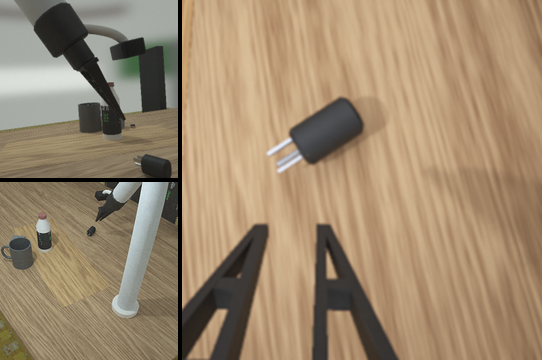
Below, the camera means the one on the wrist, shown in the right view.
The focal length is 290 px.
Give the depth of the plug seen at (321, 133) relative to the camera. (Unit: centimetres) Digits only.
16
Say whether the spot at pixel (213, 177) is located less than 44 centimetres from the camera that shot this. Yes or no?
Yes.
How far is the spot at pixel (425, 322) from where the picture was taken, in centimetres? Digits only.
20
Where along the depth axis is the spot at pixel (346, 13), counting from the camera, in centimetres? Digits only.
20
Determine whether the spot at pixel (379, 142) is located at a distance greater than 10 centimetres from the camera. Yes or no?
Yes.
